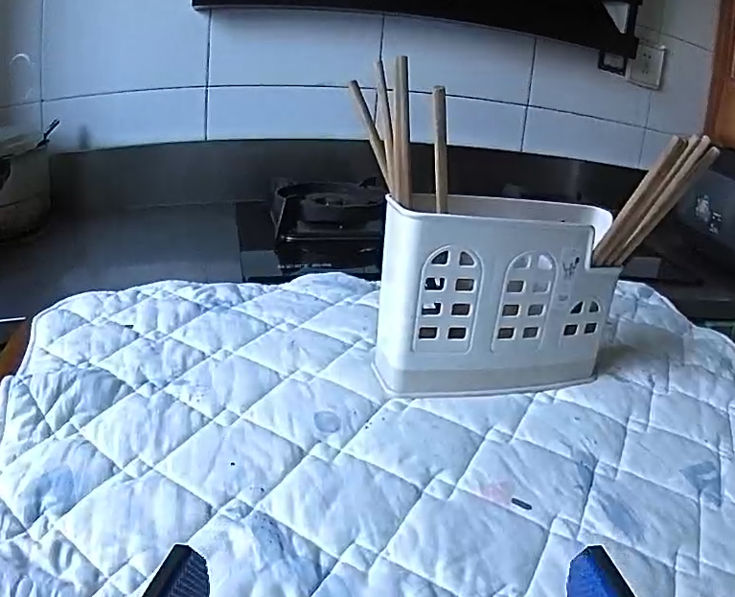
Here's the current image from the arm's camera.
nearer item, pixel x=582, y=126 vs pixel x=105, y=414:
pixel x=105, y=414
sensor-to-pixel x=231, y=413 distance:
41 centimetres
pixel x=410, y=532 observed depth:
31 centimetres
